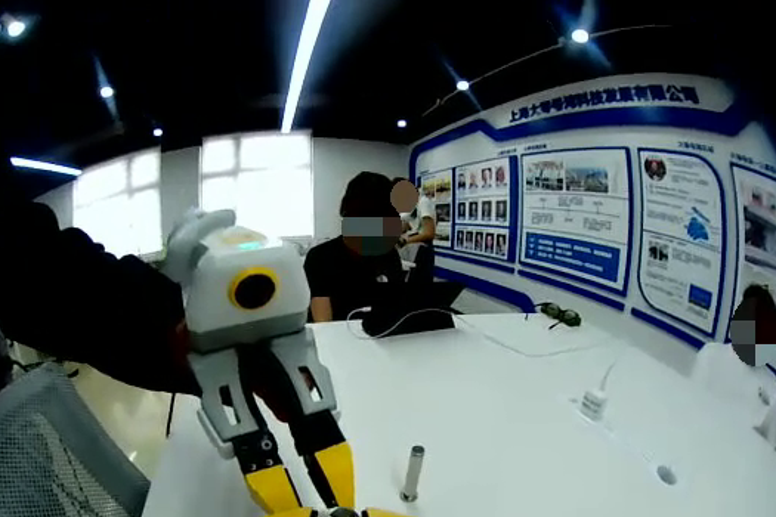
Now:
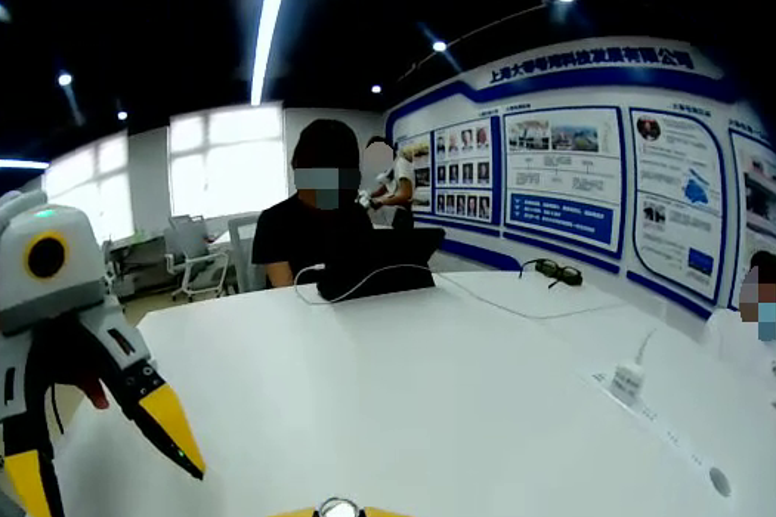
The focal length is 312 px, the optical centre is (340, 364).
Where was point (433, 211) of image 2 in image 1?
[453, 247]
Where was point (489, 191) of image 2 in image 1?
[506, 229]
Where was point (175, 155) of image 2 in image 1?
[206, 176]
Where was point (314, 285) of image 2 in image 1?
[359, 322]
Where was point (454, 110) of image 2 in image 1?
[475, 147]
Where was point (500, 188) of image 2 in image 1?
[516, 226]
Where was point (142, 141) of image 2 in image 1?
[174, 158]
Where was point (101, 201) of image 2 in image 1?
[131, 213]
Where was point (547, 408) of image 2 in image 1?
[531, 419]
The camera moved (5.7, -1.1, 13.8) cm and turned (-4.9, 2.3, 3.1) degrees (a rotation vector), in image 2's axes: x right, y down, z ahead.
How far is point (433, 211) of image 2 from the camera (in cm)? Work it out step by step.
Match in image 1: (453, 247)
Lens distortion: too large to triangulate
Depth ~ 323.4 cm
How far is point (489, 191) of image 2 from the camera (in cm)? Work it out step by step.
Match in image 1: (506, 229)
Lens distortion: too large to triangulate
Depth ~ 229.4 cm
